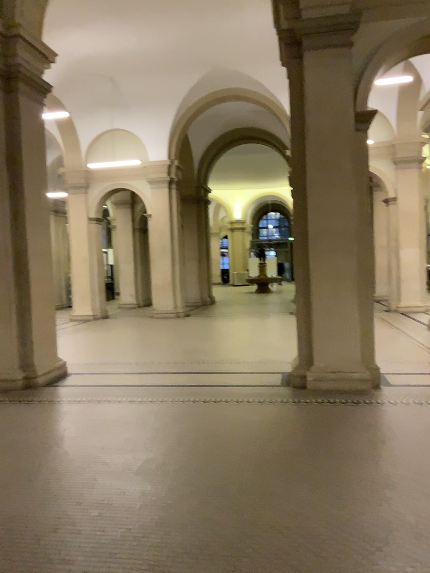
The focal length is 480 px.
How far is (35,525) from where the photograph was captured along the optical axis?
9.19 feet

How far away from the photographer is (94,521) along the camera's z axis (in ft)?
9.26

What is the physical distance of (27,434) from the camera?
14.3ft

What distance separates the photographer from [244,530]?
8.77 feet

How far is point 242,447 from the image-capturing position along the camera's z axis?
3883mm

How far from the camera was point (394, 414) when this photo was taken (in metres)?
4.61

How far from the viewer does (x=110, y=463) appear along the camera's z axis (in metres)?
3.65

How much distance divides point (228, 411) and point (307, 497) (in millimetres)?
1847

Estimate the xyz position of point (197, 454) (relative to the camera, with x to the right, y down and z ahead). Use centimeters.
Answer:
(-13, 137, 376)

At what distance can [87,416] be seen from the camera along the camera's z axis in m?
4.77

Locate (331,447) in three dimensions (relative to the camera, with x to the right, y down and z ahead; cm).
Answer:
(94, 134, 383)

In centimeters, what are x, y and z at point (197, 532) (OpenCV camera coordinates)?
(-9, 141, 267)

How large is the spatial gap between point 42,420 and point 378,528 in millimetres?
3310

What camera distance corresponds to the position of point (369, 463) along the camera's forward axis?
3.51 m
